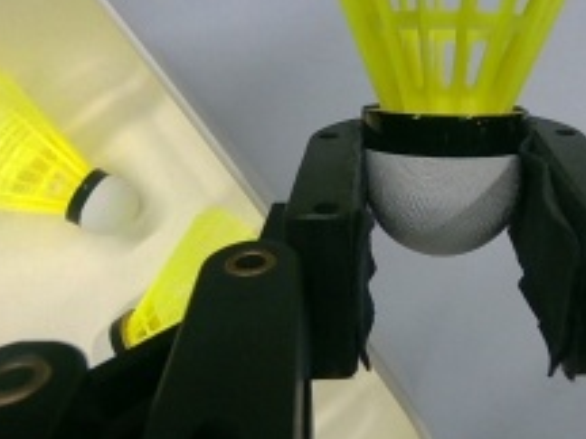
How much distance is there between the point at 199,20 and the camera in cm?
31.0

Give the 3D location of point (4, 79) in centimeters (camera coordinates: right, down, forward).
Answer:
(-12.0, -6.0, 27.2)

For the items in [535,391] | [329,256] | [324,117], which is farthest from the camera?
[324,117]

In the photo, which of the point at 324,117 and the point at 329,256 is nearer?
the point at 329,256

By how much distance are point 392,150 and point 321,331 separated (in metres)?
0.034

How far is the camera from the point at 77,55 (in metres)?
0.301

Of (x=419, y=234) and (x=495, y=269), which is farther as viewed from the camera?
(x=495, y=269)

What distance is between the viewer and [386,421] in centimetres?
26.1

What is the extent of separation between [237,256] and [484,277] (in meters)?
0.210

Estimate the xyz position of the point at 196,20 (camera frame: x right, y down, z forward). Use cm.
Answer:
(-4.8, -10.2, 31.0)

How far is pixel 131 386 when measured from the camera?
75 mm

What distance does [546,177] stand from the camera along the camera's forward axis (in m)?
0.089

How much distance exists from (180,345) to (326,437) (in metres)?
0.217

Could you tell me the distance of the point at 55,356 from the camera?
0.069 metres

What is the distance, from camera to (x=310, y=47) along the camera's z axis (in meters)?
0.297

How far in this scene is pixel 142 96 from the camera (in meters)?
0.303

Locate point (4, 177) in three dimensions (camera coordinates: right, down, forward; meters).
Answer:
(-0.116, -0.018, 0.265)

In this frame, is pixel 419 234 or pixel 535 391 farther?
pixel 535 391

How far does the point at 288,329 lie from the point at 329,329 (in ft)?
0.063

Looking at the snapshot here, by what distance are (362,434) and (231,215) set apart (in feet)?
0.376

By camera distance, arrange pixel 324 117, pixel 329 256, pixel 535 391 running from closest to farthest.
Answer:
pixel 329 256, pixel 535 391, pixel 324 117

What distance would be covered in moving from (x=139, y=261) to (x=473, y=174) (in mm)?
221

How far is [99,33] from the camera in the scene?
29.4 centimetres
